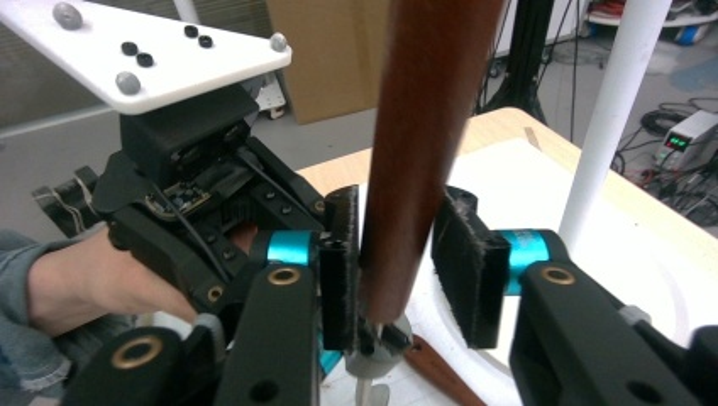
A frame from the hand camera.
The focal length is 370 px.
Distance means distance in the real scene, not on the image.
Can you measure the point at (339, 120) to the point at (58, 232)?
~1.34 metres.
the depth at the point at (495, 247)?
~0.07 metres.
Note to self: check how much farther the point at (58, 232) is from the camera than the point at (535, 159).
~1.03 metres.
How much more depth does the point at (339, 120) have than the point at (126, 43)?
~1.82 metres.
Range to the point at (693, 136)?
~1.24 metres.
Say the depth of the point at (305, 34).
~1.63 metres.
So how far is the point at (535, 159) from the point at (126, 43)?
~0.49 metres.
